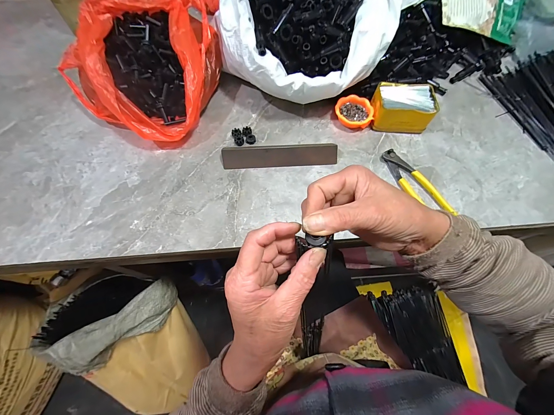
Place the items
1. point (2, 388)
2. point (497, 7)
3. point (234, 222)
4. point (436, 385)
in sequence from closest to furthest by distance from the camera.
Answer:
point (436, 385), point (234, 222), point (497, 7), point (2, 388)

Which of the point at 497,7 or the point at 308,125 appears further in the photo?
the point at 497,7

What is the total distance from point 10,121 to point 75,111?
0.435ft

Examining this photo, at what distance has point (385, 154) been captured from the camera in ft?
1.567

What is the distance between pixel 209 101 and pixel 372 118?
1.147ft

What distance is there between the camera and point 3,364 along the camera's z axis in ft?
2.610

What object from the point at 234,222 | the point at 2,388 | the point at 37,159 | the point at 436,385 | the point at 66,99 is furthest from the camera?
the point at 2,388

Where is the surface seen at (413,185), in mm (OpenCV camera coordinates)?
(260, -41, 463)

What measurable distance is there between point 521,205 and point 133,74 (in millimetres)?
775

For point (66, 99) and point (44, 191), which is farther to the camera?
point (66, 99)

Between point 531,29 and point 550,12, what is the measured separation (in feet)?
0.184

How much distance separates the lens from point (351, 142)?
1.650 feet

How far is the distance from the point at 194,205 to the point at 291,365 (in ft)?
1.101

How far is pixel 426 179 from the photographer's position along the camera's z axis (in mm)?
452

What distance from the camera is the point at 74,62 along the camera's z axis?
1.499 ft

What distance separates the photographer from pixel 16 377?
822 mm

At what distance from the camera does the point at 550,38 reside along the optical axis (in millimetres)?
624

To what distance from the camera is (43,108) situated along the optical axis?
524mm

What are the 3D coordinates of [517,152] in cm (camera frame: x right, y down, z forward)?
(49.9, -11.4, 50.5)

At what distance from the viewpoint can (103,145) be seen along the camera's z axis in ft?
1.592

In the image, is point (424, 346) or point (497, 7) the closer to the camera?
point (497, 7)

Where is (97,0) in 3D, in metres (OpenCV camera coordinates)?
(-0.357, -0.412, 0.486)

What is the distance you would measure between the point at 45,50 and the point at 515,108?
44.03 inches
